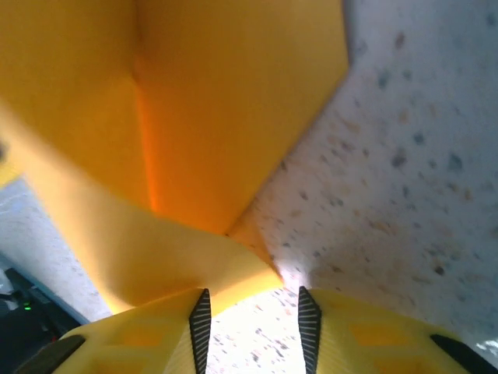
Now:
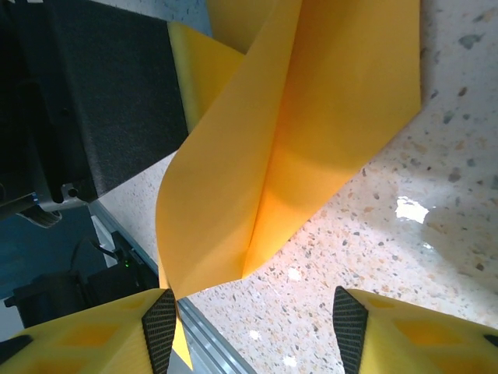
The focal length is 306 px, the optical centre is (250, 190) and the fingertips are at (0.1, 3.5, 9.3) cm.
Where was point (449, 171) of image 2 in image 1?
[392, 153]
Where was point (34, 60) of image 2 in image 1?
out of view
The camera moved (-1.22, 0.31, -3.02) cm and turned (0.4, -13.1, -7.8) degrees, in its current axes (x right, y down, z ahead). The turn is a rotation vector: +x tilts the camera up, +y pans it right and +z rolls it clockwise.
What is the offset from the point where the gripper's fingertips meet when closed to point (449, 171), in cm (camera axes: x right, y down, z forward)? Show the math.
In image 1: (392, 153)
Lens distortion: small
Without the rotation = (392, 153) rotated by (-0.4, 13.1, 7.8) degrees = (493, 178)
Parallax in x = 493 - 449 = 44 px
Pixels from centre = 493 - 250 = 243 px
Depth = (focal length · move right - pixels from centre · move ahead) / parallax = (306 · (-1.22) - 243 · (-3.02)) / 44 = (-373.32 - (-733.86)) / 44 = 360.54 / 44 = 8.2 cm
Right of the camera = (x - centre x) · depth / focal length = (449 - 250) · 8.2 / 306 = 5.3 cm
Down from the camera = (y - centre y) · depth / focal length = (171 - 190) · 8.2 / 306 = -0.5 cm
Offset = (right, down, depth) - fingertips = (5.3, -0.5, 8.2) - (0.1, 3.5, 9.3) = (5.2, -4.0, -1.1) cm
Is that point where the fingertips would close? no
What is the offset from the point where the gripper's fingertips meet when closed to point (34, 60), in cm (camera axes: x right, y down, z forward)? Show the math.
In image 1: out of view, so can't triangulate
Estimated depth ≈ 8.8 cm
Right of the camera = (x - centre x) · depth / focal length = (34 - 250) · 8.8 / 306 = -6.2 cm
Down from the camera = (y - centre y) · depth / focal length = (60 - 190) · 8.8 / 306 = -3.7 cm
Offset = (right, down, depth) - fingertips = (-6.2, -3.7, 8.8) - (0.1, 3.5, 9.3) = (-6.3, -7.2, -0.5) cm
Is that point where the fingertips would close? no
